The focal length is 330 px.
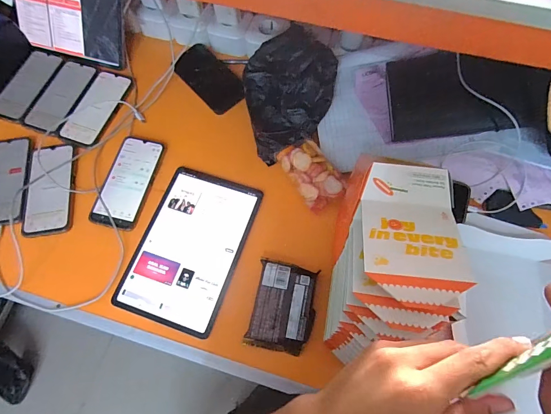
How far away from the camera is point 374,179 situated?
407 millimetres

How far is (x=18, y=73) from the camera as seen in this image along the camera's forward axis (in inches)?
25.91

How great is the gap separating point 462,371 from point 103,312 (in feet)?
1.605

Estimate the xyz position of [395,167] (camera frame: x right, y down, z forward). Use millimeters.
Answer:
(145, -48, 404)

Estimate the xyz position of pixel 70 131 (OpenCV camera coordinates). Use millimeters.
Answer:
(-381, -140, 621)

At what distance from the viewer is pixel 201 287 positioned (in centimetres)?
51.9

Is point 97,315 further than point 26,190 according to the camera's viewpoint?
No

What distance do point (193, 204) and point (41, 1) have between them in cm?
51.2

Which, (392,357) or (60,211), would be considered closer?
(392,357)

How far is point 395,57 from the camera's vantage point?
0.567m

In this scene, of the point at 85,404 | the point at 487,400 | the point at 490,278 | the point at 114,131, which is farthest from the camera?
the point at 85,404

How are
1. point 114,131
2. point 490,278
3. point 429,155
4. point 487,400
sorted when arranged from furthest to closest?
point 114,131, point 429,155, point 490,278, point 487,400

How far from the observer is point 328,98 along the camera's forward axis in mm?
576

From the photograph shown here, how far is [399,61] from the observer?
562mm

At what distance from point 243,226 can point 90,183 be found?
0.941 ft

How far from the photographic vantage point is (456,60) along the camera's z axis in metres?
0.518

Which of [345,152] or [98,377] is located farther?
[98,377]

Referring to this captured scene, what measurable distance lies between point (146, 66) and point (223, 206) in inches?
14.02

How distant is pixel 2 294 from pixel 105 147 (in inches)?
11.28

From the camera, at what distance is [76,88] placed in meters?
0.654

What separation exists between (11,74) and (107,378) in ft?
3.541

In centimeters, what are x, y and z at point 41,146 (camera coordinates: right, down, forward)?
(-42.5, -11.0, 60.7)

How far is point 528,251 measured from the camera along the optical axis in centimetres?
49.0
